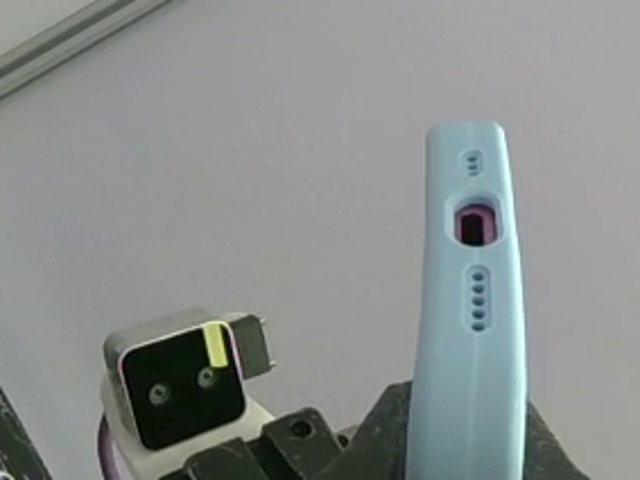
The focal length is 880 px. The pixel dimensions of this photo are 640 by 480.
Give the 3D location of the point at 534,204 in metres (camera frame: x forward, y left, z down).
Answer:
(0.843, -0.209, -0.035)

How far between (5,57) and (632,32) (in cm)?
61.6

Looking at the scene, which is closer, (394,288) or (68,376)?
(394,288)

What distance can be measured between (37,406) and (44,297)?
10.9cm

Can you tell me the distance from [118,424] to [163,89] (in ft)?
2.11

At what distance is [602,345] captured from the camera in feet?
2.70

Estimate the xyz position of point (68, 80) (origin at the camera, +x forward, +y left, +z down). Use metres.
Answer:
(0.949, 0.245, -0.158)

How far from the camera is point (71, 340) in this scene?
92.9 cm

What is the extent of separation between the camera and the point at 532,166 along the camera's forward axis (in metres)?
0.85

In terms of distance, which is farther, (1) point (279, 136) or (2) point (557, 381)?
(1) point (279, 136)

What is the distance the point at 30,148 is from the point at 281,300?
297 millimetres

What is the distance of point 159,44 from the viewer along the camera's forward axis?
932 mm

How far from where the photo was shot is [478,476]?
9.1 centimetres

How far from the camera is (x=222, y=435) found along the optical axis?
1.096ft

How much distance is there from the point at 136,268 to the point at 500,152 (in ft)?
2.70

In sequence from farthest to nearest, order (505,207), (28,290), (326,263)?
1. (28,290)
2. (326,263)
3. (505,207)

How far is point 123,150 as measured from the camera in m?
0.93

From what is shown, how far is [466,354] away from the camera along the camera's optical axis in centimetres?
9.6

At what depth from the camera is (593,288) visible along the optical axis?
828mm

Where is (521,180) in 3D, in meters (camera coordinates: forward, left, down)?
(0.847, -0.196, -0.059)

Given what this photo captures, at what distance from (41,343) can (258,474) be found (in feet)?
2.26

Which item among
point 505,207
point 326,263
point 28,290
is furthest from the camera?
point 28,290

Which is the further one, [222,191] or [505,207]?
[222,191]
